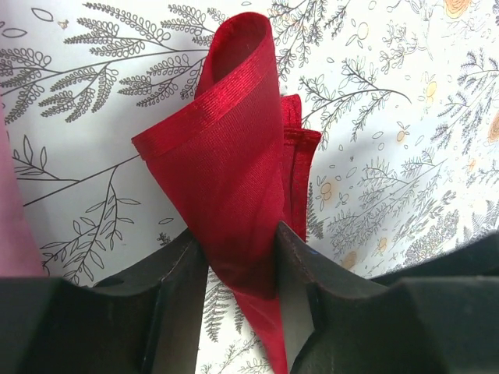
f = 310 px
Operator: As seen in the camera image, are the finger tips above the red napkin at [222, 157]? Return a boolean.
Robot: False
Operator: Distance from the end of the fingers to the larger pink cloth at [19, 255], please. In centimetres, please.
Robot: 8.9
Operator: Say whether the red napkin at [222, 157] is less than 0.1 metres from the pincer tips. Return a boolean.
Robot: True
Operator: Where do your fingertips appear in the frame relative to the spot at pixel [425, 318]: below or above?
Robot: Above
